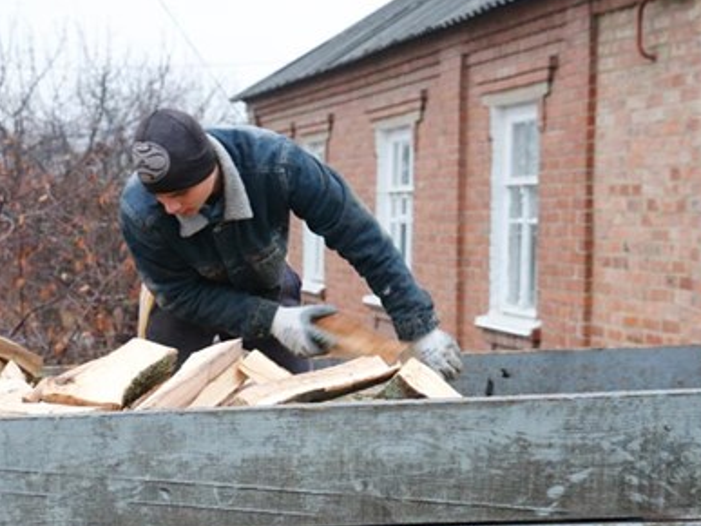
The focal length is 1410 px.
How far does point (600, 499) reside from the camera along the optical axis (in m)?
2.68

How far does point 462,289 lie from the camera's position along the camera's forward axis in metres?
12.3

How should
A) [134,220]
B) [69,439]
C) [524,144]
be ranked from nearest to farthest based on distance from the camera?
[69,439] → [134,220] → [524,144]

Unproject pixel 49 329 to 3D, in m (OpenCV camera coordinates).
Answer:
(-2.03, 0.45, 9.53)

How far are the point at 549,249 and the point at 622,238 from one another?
117cm

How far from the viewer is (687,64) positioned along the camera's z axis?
8.30 meters

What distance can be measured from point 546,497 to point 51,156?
10276mm

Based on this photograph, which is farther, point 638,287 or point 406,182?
point 406,182

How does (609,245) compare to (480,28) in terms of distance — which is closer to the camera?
(609,245)

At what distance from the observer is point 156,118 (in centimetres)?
423

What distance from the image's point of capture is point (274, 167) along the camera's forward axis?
4.59 metres

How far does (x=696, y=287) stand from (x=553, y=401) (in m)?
5.67

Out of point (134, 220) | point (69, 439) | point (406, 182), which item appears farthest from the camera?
point (406, 182)

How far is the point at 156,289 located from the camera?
4.80m

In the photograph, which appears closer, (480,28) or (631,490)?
(631,490)

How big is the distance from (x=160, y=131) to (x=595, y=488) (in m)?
1.97

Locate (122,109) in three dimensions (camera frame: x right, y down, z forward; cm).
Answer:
(-344, -231, 2127)

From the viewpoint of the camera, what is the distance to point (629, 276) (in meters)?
9.07

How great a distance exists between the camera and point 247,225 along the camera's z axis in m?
4.60

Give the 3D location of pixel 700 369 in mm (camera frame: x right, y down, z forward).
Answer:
(1134, 344, 4602)

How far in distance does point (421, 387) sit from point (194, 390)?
546 millimetres

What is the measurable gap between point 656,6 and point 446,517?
6.61 m

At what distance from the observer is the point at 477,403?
105 inches
